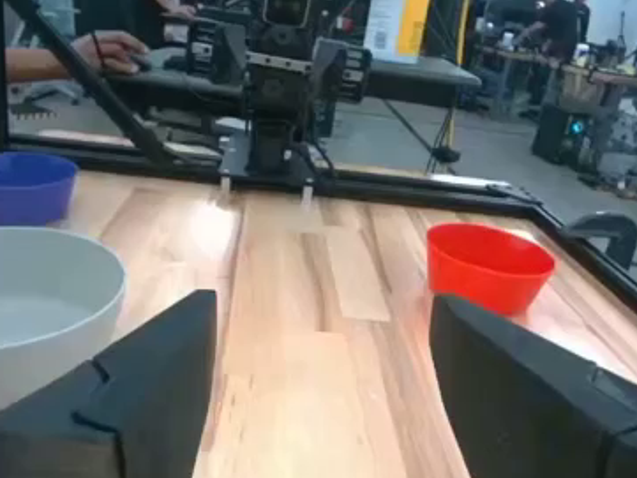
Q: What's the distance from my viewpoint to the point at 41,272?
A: 42.2 cm
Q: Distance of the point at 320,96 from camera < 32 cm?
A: Nope
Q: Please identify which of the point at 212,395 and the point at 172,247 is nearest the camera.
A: The point at 212,395
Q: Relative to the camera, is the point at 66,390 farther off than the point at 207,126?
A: Nope
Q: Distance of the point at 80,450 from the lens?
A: 5.2 cm
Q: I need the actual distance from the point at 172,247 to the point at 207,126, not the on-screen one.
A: 55.2 cm
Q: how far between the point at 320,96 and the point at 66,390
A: 55.2 cm
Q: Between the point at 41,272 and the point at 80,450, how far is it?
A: 41.5 cm
